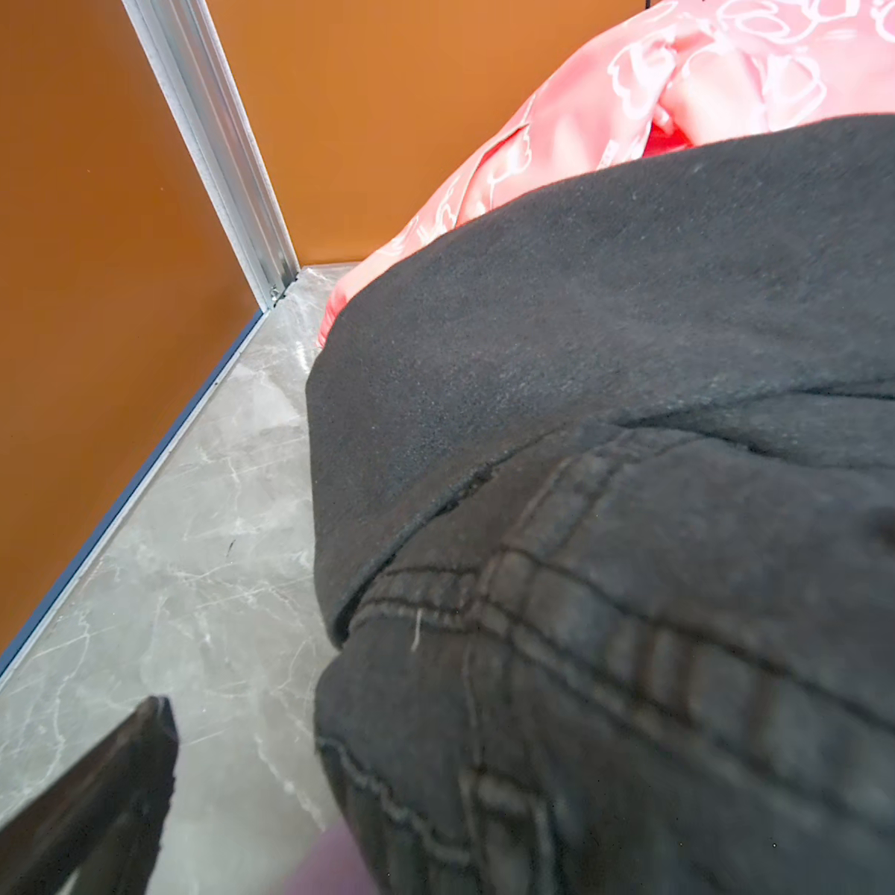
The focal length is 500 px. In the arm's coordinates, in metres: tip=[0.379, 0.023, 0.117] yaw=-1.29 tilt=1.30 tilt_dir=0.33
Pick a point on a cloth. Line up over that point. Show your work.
Cloth: at (705, 72)
Where the gripper would land: (479, 855)
Gap right in the picture ~ 0.126 m
Gap up in the picture ~ 0.202 m
Picture right, in the arm's axes = (cos(yaw), sin(yaw)) = (cos(-1.29), sin(-1.29)) = (0.277, -0.961)
Picture up, in the arm's axes = (-sin(yaw), cos(yaw)) = (0.961, 0.277)
Move = gap right * picture right + gap up * picture up = 0.126 * (0.277, -0.961) + 0.202 * (0.961, 0.277) = (0.229, -0.065) m
New position = tip + move = (0.379, 0.023) + (0.229, -0.065) = (0.608, -0.042) m
Distance to move = sqrt(0.229**2 + (-0.065)**2) = 0.238 m
Already lined up (within 0.02 m)? 0.238 >= 0.02, so no
